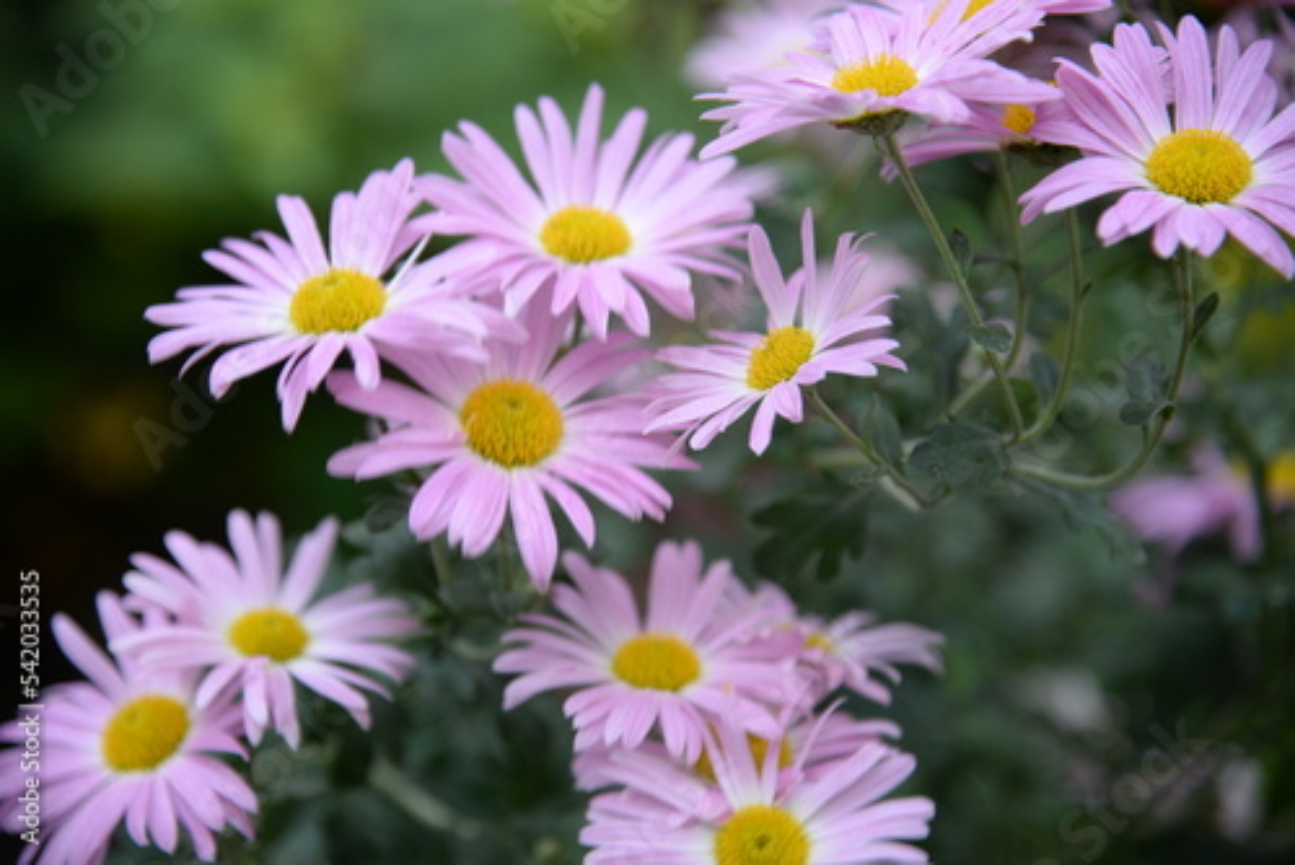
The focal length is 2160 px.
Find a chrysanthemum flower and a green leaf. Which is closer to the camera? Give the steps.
Chrysanthemum flower: pixel (327, 296), depth ≈ 37.4 cm
Green leaf: pixel (811, 529), depth ≈ 42.4 cm
Comparison: 37.4 < 42.4
Closer to the camera: chrysanthemum flower
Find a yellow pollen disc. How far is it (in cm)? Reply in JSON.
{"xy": [1200, 167], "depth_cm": 36.1}
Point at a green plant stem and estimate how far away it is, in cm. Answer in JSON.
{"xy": [954, 273], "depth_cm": 36.6}
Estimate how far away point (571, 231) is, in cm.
40.4
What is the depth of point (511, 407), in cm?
38.8
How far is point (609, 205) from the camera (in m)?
0.420
